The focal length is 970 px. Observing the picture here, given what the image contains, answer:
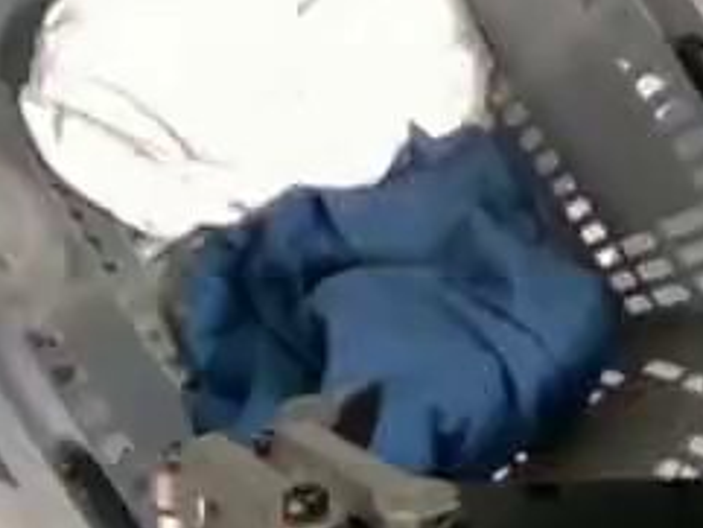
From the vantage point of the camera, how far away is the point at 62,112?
0.406 m

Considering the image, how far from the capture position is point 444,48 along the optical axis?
41.0 cm

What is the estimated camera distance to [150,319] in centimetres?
42.8

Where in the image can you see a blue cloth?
(395, 296)

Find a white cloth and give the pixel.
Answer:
[246,33]

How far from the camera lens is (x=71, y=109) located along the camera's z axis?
404 millimetres
